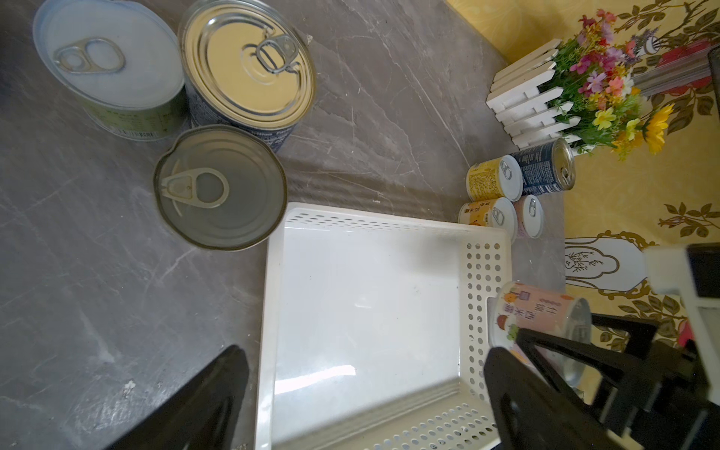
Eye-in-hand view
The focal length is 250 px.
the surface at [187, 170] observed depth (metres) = 0.145
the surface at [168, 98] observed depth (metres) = 0.182
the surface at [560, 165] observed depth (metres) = 0.430
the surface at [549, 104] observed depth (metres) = 0.476
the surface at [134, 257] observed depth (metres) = 0.210
